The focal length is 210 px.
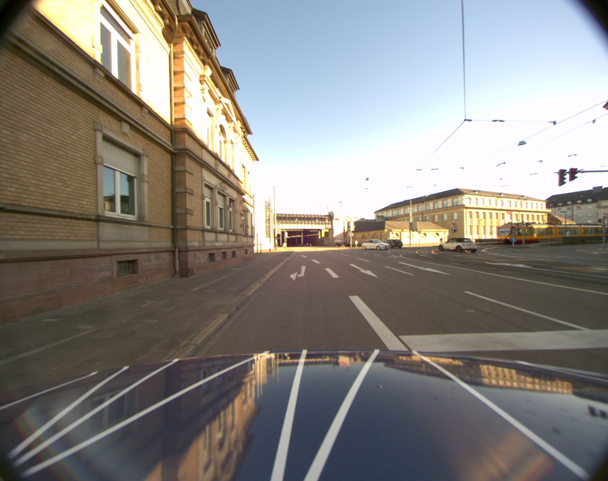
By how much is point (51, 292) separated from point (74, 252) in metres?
0.94

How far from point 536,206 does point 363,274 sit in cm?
9488

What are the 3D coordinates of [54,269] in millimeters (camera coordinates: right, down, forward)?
(-5303, 564, 4510)

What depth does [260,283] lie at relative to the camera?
8037 mm

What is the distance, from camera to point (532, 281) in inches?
287

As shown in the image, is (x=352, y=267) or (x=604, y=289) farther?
(x=352, y=267)

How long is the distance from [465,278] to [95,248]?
468 inches

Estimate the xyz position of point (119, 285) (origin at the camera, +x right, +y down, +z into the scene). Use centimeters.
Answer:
(-519, 120, 598)

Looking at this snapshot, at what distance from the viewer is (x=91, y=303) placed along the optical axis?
5156 mm

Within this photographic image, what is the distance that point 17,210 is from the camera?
13.1ft

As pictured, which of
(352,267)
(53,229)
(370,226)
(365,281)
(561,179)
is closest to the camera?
(53,229)

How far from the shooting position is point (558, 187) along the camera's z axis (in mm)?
14851

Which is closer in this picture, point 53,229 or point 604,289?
point 53,229

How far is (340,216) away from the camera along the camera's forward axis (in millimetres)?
70771

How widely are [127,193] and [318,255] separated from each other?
16674 mm

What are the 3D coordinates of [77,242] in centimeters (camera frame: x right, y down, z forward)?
(-534, -2, 502)

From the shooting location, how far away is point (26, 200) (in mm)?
4120

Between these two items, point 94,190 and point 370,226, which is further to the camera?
point 370,226

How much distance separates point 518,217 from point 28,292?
93553 millimetres

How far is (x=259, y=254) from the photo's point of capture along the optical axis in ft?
85.0

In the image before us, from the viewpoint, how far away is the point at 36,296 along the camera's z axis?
422 cm

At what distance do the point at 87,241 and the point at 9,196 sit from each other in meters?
1.57

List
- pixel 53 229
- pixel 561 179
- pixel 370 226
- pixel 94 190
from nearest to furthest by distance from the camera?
pixel 53 229 → pixel 94 190 → pixel 561 179 → pixel 370 226
